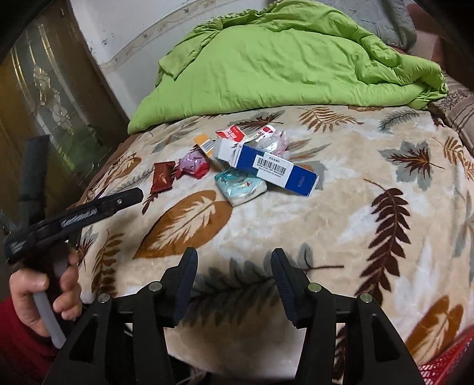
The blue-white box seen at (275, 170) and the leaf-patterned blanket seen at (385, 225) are 15.2 centimeters apart.
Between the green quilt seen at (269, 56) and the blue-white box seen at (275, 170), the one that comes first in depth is the blue-white box.
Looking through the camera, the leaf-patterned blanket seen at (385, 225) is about 15.2 centimeters away.
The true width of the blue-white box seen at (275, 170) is 3.3 centimeters.
